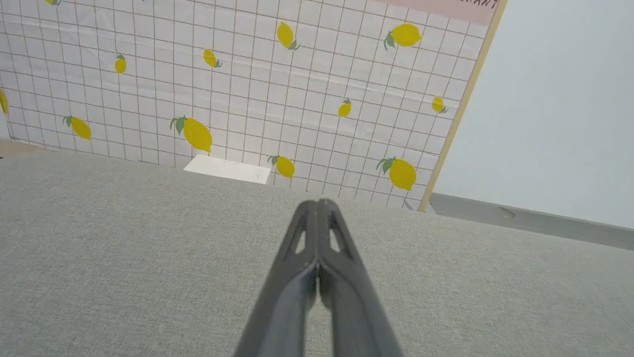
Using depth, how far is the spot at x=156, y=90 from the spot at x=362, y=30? 22.2 inches.
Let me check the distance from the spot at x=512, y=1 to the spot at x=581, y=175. 26.3 inches.
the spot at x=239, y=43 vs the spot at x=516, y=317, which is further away The spot at x=239, y=43.
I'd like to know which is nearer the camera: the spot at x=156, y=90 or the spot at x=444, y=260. The spot at x=444, y=260.
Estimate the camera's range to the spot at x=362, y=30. 32.2 inches.
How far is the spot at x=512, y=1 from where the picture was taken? 37.3 inches.
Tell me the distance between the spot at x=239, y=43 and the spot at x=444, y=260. 28.3 inches.
